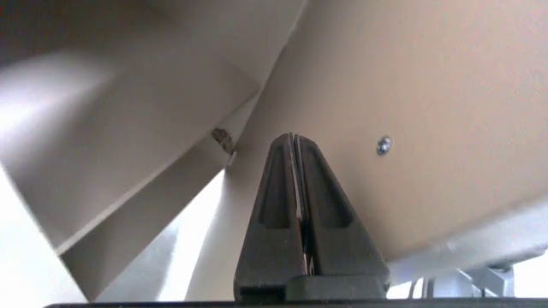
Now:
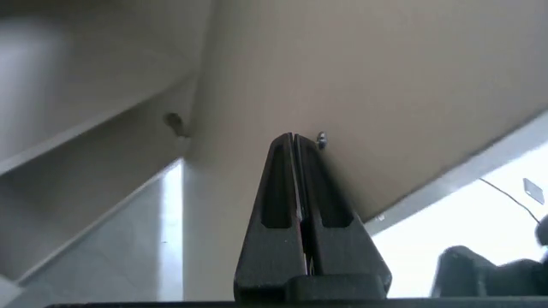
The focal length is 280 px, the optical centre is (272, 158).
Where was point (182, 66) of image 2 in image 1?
[240, 79]
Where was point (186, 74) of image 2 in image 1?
[245, 88]
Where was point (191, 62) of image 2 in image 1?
[247, 75]
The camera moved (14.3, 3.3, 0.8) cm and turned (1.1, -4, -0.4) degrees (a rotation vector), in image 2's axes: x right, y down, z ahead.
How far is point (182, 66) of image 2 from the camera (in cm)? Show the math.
Same point in image 1: (240, 79)
Lens distortion: small
Without the rotation = (240, 79) rotated by (-1.1, 4, 0.4) degrees = (260, 85)
Shift in x = 260 - 182 = 78 px
Pixels from centre = 260 - 272 = -12 px
Depth = (focal length × move right - pixels from centre × move ahead) / shift = (280 × 14.3 - (-12) × 0.8) / 78 = (4004 - (-9.6)) / 78 = 4013.6 / 78 = 51.5 cm
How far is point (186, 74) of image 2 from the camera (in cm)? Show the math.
Same point in image 1: (245, 88)
Lens distortion: small
Without the rotation = (245, 88) rotated by (-1.1, 4, 0.4) degrees = (265, 94)
Shift in x = 265 - 186 = 79 px
Pixels from centre = 265 - 272 = -7 px
Depth = (focal length × move right - pixels from centre × move ahead) / shift = (280 × 14.3 - (-7) × 0.8) / 79 = (4004 - (-5.6)) / 79 = 4009.6 / 79 = 50.8 cm
